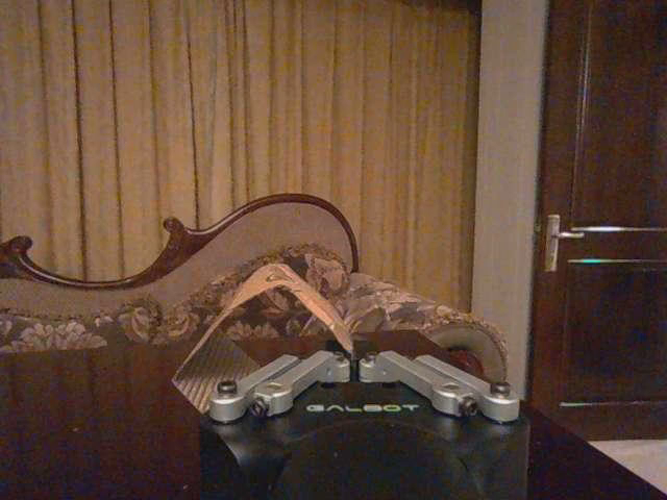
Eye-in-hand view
Work out how far the spot at pixel (x=248, y=58) is from the camera's viewpoint. I need it in cm. Answer in a sentence.
Judging by eye, the spot at pixel (x=248, y=58) is 221 centimeters from the camera.
Estimate the distance from the camera to the spot at pixel (x=621, y=410). I need it in cm. Answer in a sentence.
The range from the camera to the spot at pixel (x=621, y=410) is 178 centimeters.
is the camera less than 100 centimeters away from the spot at pixel (x=287, y=51)
Write 1 for yes and 0 for no.
0
what depth is the spot at pixel (x=622, y=251) at
I need it in cm. Answer in a sentence.
In this image, the depth of the spot at pixel (x=622, y=251) is roughly 171 centimeters.
depth of the spot at pixel (x=313, y=118)
I need it in cm. Answer in a sentence.
Along the camera's viewing axis, the spot at pixel (x=313, y=118) is 233 centimeters out.
Quick one: depth of the spot at pixel (x=640, y=278), in cm? Answer in a sentence.
The distance between the camera and the spot at pixel (x=640, y=278) comes out to 172 centimeters.
Is it more than 310 centimeters from the camera to the spot at pixel (x=602, y=26)? Write 1 for yes and 0 for no.
0
